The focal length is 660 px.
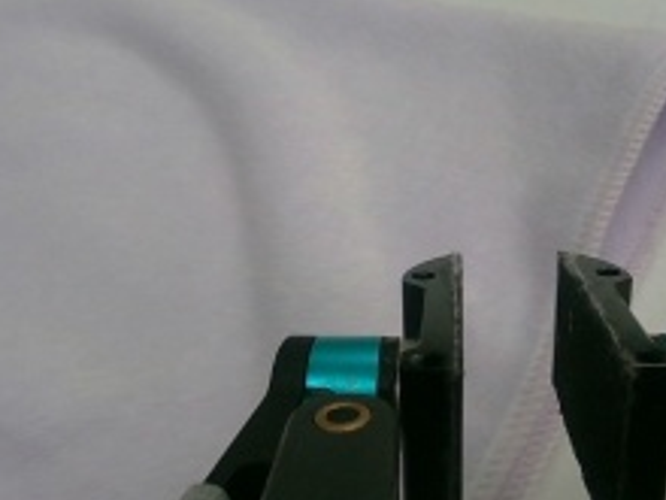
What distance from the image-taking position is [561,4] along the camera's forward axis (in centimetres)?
23.8

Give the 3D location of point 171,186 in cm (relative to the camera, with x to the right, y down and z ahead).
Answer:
(-5.0, -2.0, 22.1)

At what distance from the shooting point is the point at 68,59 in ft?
0.933

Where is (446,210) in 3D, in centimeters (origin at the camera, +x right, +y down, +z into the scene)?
(3.3, -1.1, 18.8)

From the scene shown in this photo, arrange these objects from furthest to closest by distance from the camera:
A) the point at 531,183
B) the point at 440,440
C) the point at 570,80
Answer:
the point at 570,80 > the point at 531,183 > the point at 440,440

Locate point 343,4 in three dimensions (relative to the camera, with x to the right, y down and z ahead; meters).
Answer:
(0.005, -0.097, 0.268)

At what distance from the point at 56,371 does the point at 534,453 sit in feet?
0.412

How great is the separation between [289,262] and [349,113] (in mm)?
63

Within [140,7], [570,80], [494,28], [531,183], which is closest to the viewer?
[531,183]

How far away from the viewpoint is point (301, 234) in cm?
19.5

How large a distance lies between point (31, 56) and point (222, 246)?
14.9cm

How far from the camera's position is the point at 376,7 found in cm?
26.2

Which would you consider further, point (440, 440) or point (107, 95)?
point (107, 95)

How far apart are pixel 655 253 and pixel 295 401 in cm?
12.3

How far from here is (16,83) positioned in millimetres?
281

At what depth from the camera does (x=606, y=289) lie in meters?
0.086

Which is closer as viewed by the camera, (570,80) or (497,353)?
(497,353)

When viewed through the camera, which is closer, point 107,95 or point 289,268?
point 289,268

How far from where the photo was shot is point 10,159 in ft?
0.816

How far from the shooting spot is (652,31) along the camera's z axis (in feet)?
0.696

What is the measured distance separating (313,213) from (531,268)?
0.219ft

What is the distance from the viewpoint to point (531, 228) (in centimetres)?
17.6

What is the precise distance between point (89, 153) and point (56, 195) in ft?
0.066
